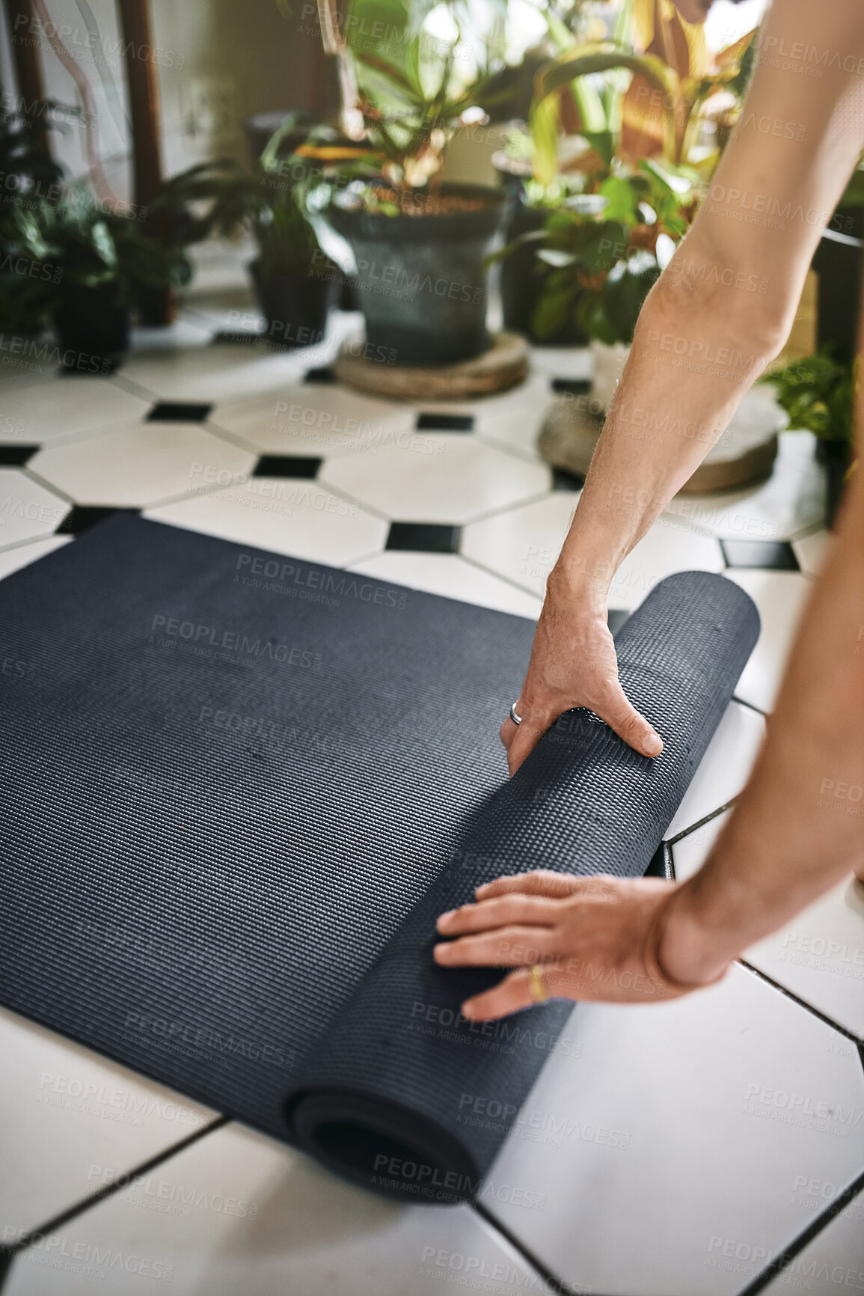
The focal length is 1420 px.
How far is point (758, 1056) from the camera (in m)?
1.17
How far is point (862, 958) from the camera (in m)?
1.24
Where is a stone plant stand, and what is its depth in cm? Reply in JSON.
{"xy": [717, 465], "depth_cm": 183.8}
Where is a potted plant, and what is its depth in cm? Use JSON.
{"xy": [268, 224], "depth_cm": 219.1}
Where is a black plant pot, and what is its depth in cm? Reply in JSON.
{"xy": [424, 277], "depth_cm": 206.1}
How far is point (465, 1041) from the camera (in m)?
1.06
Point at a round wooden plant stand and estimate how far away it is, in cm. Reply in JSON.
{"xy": [437, 376], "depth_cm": 210.8}
